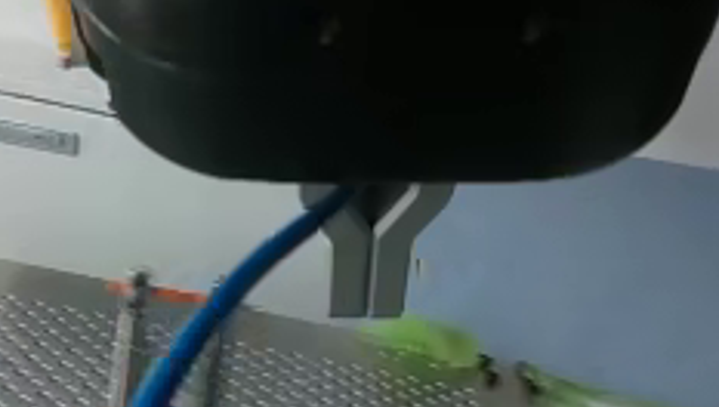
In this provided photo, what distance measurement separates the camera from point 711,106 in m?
1.345

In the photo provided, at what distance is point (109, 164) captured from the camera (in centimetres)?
113.2

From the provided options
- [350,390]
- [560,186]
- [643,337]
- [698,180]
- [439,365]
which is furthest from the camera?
[698,180]

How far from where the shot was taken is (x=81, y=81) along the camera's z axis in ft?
3.920

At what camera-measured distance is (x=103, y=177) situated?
1136 mm

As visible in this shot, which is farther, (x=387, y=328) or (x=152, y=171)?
(x=152, y=171)

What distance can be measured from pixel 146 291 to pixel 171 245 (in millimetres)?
909

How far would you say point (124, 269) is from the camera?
1.169 metres

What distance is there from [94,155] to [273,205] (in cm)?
22.6

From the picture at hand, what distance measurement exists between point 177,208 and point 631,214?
1.732 feet

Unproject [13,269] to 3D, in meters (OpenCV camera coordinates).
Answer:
(-0.252, 0.048, 0.668)

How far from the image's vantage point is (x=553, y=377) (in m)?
0.700

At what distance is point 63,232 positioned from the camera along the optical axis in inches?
45.38

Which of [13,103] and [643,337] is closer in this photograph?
[643,337]

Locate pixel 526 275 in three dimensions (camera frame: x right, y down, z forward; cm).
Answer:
(15.5, 6.8, 88.3)

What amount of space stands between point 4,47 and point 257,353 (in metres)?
0.841

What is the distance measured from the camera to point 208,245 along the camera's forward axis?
3.812 feet
